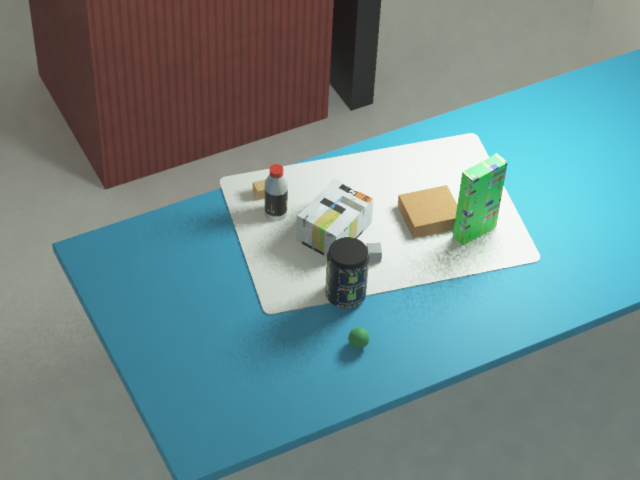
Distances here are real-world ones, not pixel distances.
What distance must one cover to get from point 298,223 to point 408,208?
0.247 meters

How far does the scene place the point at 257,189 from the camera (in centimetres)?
320.6

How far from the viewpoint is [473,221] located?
311.7cm

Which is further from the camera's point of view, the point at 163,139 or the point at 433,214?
the point at 163,139

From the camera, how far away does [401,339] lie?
2977mm

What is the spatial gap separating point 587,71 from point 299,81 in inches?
40.21

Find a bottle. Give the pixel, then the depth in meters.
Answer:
(276, 194), 3.124 meters

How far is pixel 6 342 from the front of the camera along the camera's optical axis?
384.4 centimetres

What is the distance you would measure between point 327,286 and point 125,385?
1.484ft

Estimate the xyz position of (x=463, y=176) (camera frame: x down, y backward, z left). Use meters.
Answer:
(-0.130, -3.034, -0.293)

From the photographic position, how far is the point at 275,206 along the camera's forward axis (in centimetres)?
315.0

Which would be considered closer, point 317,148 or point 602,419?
point 602,419

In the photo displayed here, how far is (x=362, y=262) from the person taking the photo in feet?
9.635

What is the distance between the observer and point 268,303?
3.026 meters

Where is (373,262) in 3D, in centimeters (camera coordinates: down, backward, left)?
(4.7, -311.3, -11.2)

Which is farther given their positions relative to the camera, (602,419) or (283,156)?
(283,156)

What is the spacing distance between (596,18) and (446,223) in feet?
4.818

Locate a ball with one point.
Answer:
(358, 338)

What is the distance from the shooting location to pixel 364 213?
312.7 centimetres
